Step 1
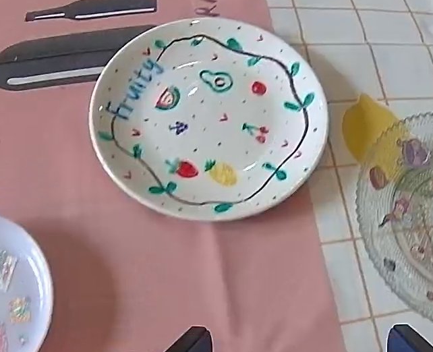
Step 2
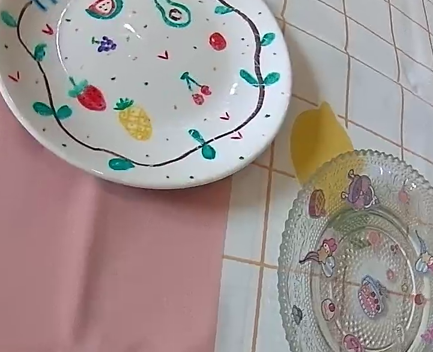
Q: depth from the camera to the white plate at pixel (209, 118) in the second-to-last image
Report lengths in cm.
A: Somewhere near 31.0 cm.
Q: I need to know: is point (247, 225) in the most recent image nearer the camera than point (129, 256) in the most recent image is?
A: nope
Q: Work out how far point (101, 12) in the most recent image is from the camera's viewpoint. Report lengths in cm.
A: Approximately 19.8 cm.
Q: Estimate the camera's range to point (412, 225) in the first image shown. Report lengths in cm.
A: Roughly 29.1 cm.
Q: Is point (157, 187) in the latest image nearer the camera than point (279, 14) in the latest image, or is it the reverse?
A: Point (157, 187) in the latest image is nearer.
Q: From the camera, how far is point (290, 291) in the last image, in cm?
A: I'd say 20.3 cm.
